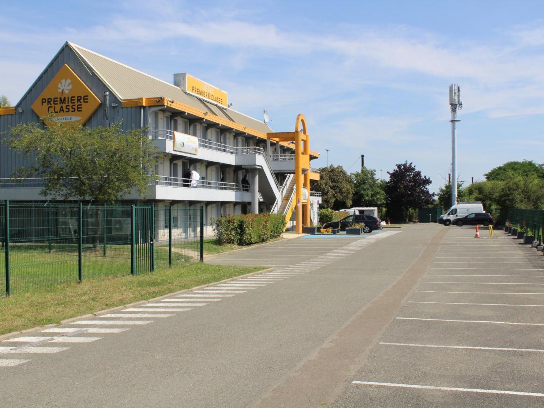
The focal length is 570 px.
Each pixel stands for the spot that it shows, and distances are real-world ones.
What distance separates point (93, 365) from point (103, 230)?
30.0ft

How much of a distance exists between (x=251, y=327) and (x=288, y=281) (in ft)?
23.6

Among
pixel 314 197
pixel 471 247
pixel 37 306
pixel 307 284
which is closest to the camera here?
pixel 37 306

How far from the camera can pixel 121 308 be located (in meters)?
11.9

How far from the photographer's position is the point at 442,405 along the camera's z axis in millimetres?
5669

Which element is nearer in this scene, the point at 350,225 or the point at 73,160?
the point at 73,160

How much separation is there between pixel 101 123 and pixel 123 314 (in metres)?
26.3

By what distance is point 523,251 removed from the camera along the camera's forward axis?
26.4 meters

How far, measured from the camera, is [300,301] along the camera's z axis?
1286cm

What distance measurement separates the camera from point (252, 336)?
9.03 meters

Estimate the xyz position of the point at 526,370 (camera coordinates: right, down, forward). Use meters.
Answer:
(3.10, 2.03, 6.96)

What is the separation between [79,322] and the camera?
34.4 ft

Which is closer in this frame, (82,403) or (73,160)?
(82,403)

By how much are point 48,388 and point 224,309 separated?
18.8 ft

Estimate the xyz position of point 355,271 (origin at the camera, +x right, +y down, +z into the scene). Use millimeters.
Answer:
(2872, 2316, 19500)

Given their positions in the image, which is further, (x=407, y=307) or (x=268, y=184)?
(x=268, y=184)

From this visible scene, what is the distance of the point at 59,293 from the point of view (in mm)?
12857

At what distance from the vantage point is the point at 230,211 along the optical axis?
46.8m

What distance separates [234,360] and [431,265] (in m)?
15.3

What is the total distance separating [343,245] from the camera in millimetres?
32998

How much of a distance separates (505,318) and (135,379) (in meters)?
7.23

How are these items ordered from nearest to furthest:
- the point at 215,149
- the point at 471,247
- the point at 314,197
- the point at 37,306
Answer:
the point at 37,306
the point at 471,247
the point at 215,149
the point at 314,197

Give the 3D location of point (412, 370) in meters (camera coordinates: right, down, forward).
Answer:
(1.72, 2.04, 6.97)
